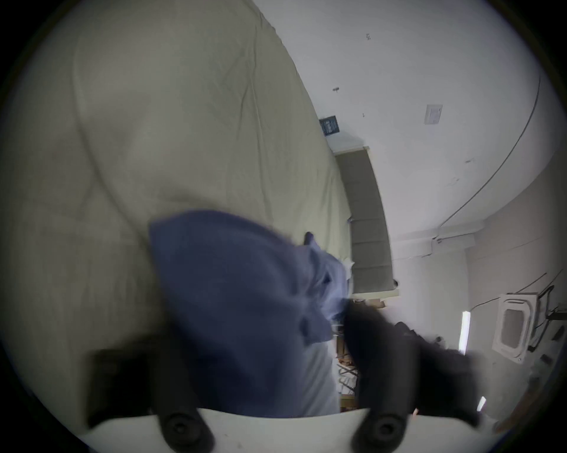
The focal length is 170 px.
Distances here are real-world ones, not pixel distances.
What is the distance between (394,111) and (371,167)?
1.653ft

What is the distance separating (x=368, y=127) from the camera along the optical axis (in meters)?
1.084

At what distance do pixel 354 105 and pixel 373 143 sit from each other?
0.442 metres

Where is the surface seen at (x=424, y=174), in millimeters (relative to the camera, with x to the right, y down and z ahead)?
(1556, -587, 1366)

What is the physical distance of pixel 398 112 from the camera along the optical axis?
868mm

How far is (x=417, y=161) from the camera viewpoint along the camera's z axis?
4.149ft

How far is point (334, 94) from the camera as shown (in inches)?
33.52

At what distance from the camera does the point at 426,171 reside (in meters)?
1.320

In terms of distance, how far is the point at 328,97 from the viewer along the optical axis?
0.879 metres

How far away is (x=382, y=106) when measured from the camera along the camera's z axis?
2.823 feet

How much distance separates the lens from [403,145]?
3.785 ft

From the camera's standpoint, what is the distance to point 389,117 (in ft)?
3.096

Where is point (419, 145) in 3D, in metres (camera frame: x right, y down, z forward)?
(1.249, -0.753, 1.084)

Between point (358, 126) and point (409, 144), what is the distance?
0.546m

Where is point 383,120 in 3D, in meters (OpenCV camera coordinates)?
(0.776, -0.829, 0.978)
